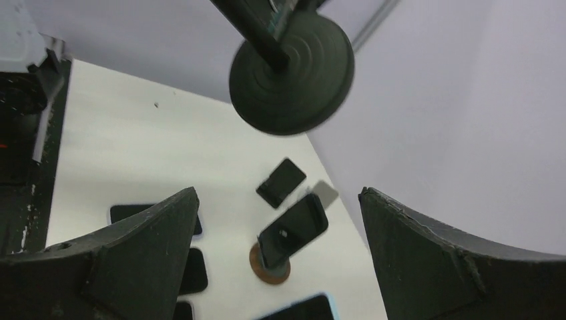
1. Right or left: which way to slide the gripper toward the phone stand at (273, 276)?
left
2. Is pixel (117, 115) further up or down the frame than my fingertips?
up
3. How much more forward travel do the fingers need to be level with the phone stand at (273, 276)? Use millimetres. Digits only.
91
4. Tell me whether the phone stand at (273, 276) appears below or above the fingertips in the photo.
below
